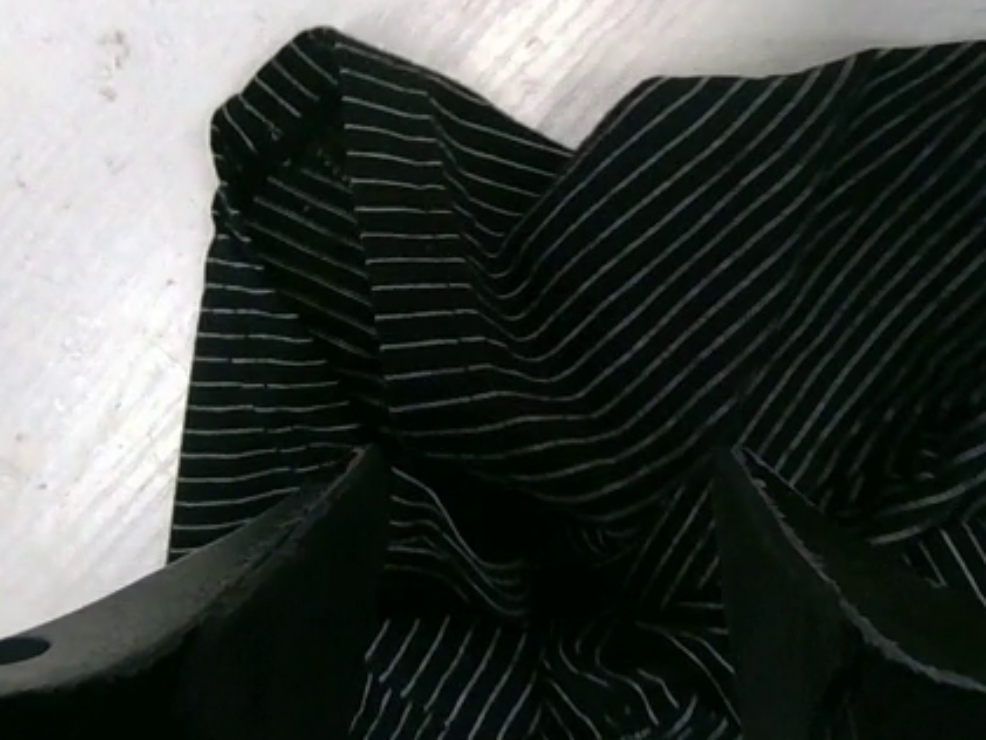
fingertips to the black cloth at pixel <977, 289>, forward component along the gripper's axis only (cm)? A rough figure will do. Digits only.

5

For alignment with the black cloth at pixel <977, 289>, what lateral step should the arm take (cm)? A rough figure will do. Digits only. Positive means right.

+9

